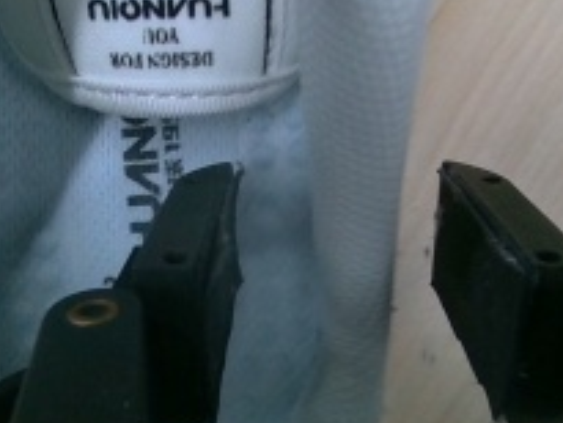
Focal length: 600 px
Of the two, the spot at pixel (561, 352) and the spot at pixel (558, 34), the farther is the spot at pixel (558, 34).
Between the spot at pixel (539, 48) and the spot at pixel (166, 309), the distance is 13.0 centimetres.
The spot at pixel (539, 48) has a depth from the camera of 15.6 centimetres.
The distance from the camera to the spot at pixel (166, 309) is 7.3 centimetres.
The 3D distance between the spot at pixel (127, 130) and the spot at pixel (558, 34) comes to 11.4 centimetres.
